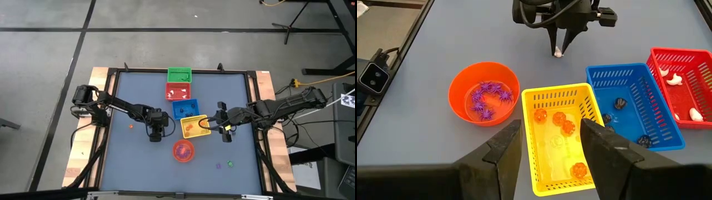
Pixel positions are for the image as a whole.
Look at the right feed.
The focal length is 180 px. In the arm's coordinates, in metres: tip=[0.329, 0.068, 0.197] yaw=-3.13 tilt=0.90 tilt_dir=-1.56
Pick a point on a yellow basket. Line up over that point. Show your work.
Yellow basket: at (545, 97)
Going straight down, the gripper lands at: (539, 177)
Gap right in the image: about 0.010 m
Gap up in the image: about 0.122 m
Image right, in the arm's axes = (cos(yaw), sin(yaw)) = (cos(-3.13), sin(-3.13)) = (-1.000, -0.012)
Image up, in the arm's axes = (-sin(yaw), cos(yaw)) = (0.012, -1.000)
Move = gap right * image right + gap up * image up = 0.010 * (-1.000, -0.012) + 0.122 * (0.012, -1.000) = (-0.009, -0.122) m
Target = tip + move = (0.329, 0.068) + (-0.009, -0.122) = (0.320, -0.054) m
Distance to move = sqrt((-0.009)^2 + (-0.122)^2) = 0.122 m
Lined up already (within 0.02 m)? 0.122 >= 0.02, so no
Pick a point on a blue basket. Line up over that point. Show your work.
Blue basket: at (617, 75)
Going straight down, the gripper lands at: (539, 177)
Gap right in the image: about 0.146 m
Gap up in the image: about 0.172 m
Image right, in the arm's axes = (cos(yaw), sin(yaw)) = (cos(-3.13), sin(-3.13)) = (-1.000, -0.012)
Image up, in the arm's axes = (-sin(yaw), cos(yaw)) = (0.012, -1.000)
Move = gap right * image right + gap up * image up = 0.146 * (-1.000, -0.012) + 0.172 * (0.012, -1.000) = (-0.144, -0.174) m
Target = tip + move = (0.329, 0.068) + (-0.144, -0.174) = (0.185, -0.106) m
Distance to move = sqrt((-0.144)^2 + (-0.174)^2) = 0.226 m
Lined up already (within 0.02 m)? 0.226 >= 0.02, so no
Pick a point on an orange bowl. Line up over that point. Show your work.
Orange bowl: at (459, 83)
Going straight down, the gripper lands at: (539, 177)
Gap right in the image: about -0.141 m
Gap up in the image: about 0.151 m
Image right, in the arm's axes = (cos(yaw), sin(yaw)) = (cos(-3.13), sin(-3.13)) = (-1.000, -0.012)
Image up, in the arm's axes = (-sin(yaw), cos(yaw)) = (0.012, -1.000)
Move = gap right * image right + gap up * image up = -0.141 * (-1.000, -0.012) + 0.151 * (0.012, -1.000) = (0.143, -0.149) m
Target = tip + move = (0.329, 0.068) + (0.143, -0.149) = (0.472, -0.081) m
Distance to move = sqrt(0.143^2 + (-0.149)^2) = 0.207 m
Lined up already (within 0.02 m)? 0.207 >= 0.02, so no
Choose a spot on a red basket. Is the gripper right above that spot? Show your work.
Red basket: at (684, 83)
Going straight down, the gripper lands at: (539, 177)
Gap right in the image: about 0.299 m
Gap up in the image: about 0.180 m
Image right, in the arm's axes = (cos(yaw), sin(yaw)) = (cos(-3.13), sin(-3.13)) = (-1.000, -0.012)
Image up, in the arm's axes = (-sin(yaw), cos(yaw)) = (0.012, -1.000)
Move = gap right * image right + gap up * image up = 0.299 * (-1.000, -0.012) + 0.180 * (0.012, -1.000) = (-0.297, -0.184) m
Target = tip + move = (0.329, 0.068) + (-0.297, -0.184) = (0.032, -0.116) m
Distance to move = sqrt((-0.297)^2 + (-0.184)^2) = 0.349 m
Lined up (within 0.02 m)? 0.349 >= 0.02, so no
